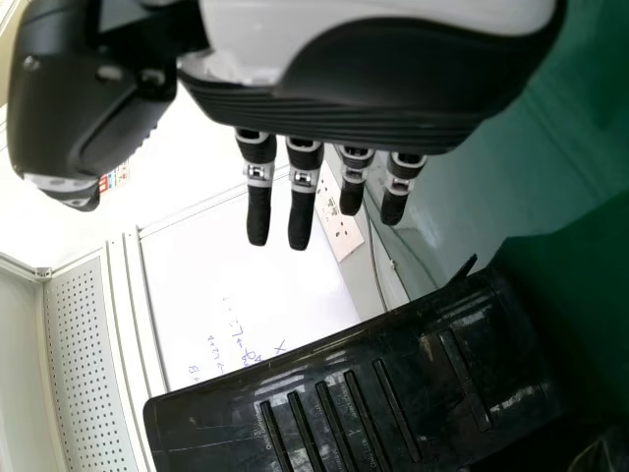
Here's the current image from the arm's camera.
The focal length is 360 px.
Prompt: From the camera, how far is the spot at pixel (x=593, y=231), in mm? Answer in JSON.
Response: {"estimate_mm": 134}

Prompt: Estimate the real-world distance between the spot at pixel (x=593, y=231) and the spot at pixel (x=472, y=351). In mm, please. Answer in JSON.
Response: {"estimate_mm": 106}

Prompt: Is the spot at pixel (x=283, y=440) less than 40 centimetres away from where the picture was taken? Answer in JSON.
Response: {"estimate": true}

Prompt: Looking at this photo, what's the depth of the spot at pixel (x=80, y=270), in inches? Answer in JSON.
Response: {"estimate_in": 34.1}

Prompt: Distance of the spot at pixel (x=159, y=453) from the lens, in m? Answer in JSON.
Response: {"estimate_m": 0.185}

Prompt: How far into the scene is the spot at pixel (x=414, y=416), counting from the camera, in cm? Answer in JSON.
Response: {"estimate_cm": 18.7}

